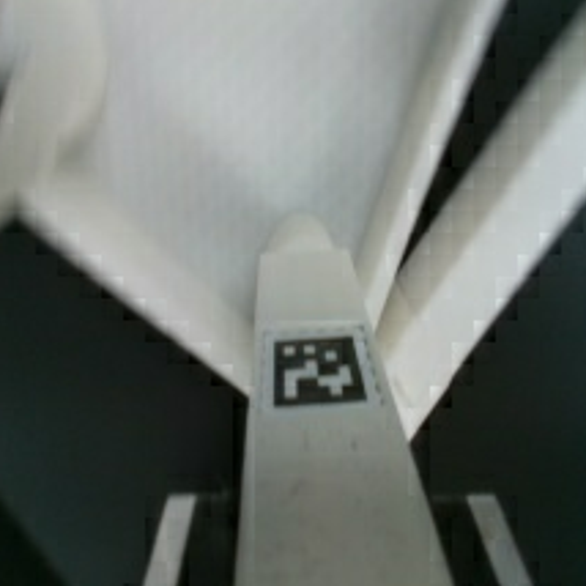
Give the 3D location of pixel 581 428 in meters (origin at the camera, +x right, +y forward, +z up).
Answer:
(0.140, 0.207, -0.037)

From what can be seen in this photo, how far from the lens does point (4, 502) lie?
0.651ft

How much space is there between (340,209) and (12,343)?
142mm

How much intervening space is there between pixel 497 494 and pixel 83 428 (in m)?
0.19

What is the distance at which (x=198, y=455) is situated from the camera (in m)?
0.20

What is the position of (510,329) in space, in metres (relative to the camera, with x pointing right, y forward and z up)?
(0.099, 0.195, -0.009)

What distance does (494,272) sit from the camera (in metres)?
0.16

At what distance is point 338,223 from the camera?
0.18 meters

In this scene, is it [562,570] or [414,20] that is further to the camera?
[562,570]

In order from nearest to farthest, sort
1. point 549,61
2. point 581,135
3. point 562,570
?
point 581,135 → point 549,61 → point 562,570

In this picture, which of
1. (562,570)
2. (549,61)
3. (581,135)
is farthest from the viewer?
(562,570)

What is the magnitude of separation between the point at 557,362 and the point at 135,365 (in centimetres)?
19.2

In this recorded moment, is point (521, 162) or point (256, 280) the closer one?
point (521, 162)

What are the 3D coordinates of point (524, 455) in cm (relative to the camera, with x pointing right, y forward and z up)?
(11.2, 20.8, -4.4)

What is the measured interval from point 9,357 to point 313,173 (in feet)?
0.45

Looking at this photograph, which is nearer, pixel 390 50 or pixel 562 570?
pixel 390 50

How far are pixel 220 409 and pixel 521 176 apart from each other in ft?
0.44

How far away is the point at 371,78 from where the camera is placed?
0.17 meters

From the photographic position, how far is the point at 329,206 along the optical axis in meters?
0.18

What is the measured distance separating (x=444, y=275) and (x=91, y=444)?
0.16 meters

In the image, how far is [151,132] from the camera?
0.17 metres

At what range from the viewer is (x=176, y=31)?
0.537ft

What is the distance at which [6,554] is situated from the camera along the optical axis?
0.20 m
